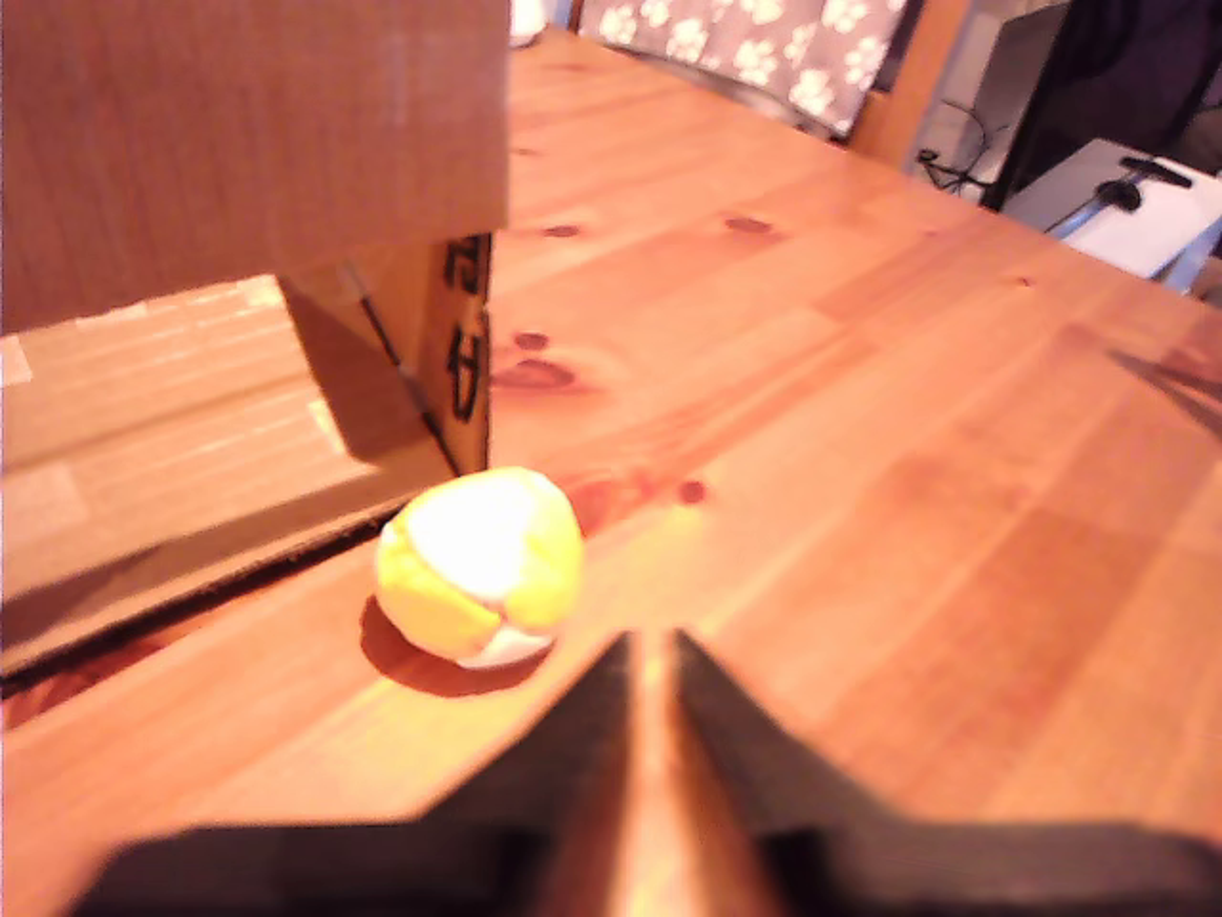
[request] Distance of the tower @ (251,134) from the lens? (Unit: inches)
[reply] It's 7.1 inches away.
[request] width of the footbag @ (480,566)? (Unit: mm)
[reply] Just about 58 millimeters.
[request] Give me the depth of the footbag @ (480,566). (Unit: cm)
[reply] Estimated at 22.0 centimeters.
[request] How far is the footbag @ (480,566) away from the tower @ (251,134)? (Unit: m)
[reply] My estimate is 0.111 meters.
